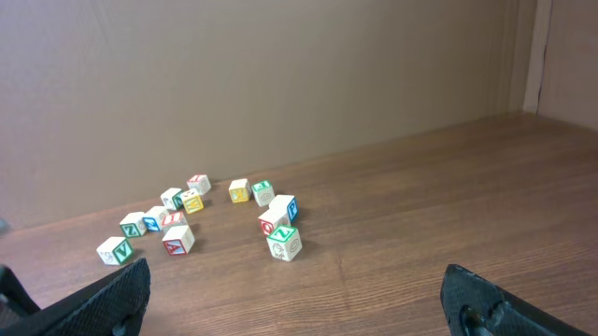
Question: Does the pale cube at (x=285, y=245) fit in 100 millimeters of space side to side? Write 1 for yes and 0 for no.
Answer: 1

